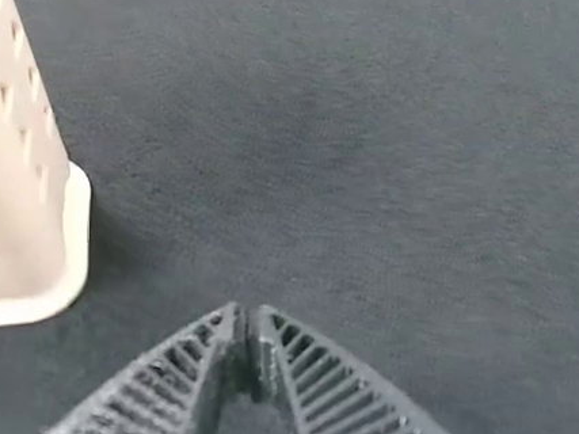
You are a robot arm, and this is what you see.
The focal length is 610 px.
[request] Estimate depth: the spot at <532, 133>. Reply in plain English.
[reply] The estimated depth of the spot at <532, 133> from the camera is 260 millimeters.
[request] please estimate depth for the spot at <259, 236>
Reply in plain English.
[reply] The spot at <259, 236> lies at roughly 226 millimeters from the camera.
[request] Could you tell me how far apart the spot at <86, 362> and the spot at <461, 52> really are? Reply in plain English.
[reply] Going straight from the spot at <86, 362> to the spot at <461, 52> covers 214 millimeters.
[request] At what distance from the camera does the spot at <86, 362> appear? Reply in plain English.
[reply] The spot at <86, 362> has a depth from the camera of 196 millimeters.
[request] Does the camera see the spot at <461, 52> from a shorter distance than the spot at <362, 345>? True or false?
[reply] false
